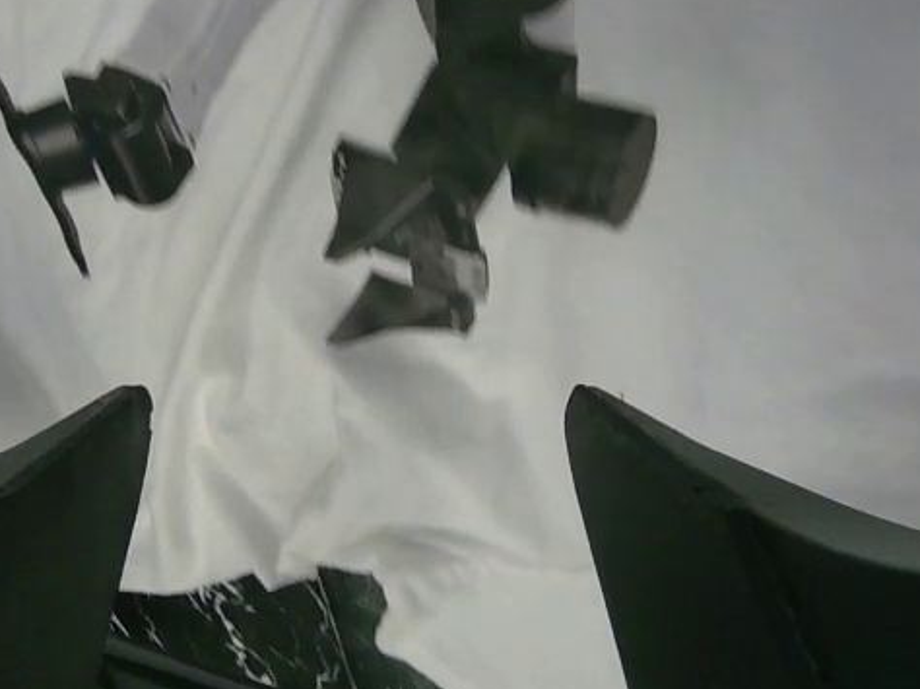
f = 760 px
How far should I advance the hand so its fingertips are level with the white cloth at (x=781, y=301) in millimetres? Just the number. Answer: 57
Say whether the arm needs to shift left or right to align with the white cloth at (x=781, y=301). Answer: right
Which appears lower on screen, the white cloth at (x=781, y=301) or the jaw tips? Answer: the jaw tips
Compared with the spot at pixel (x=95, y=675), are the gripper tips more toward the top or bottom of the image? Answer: top
